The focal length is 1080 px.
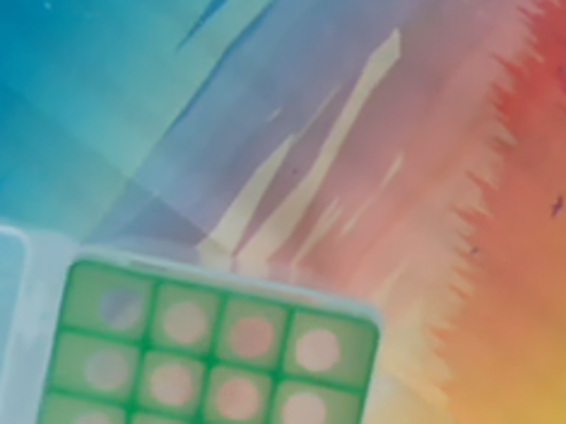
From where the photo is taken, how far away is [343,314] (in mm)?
289

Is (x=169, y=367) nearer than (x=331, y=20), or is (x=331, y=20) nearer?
(x=169, y=367)

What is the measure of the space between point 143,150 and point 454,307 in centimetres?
13.3

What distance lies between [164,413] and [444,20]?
0.21 metres

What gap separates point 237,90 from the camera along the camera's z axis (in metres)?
0.42

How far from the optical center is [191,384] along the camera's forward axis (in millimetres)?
284

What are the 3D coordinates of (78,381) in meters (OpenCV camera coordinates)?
(-0.054, 0.045, 0.281)

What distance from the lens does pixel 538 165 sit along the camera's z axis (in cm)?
42.7

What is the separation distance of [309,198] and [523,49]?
98 mm

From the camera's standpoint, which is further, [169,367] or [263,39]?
[263,39]

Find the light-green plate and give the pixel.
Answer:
[193,377]

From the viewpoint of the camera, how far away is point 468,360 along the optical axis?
1.406 ft

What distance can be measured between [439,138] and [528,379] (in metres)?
0.10

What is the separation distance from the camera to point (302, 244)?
16.60 inches

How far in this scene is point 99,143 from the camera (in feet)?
1.36

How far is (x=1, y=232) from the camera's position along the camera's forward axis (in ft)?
1.35

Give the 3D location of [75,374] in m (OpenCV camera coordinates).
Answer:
(-0.054, 0.043, 0.281)
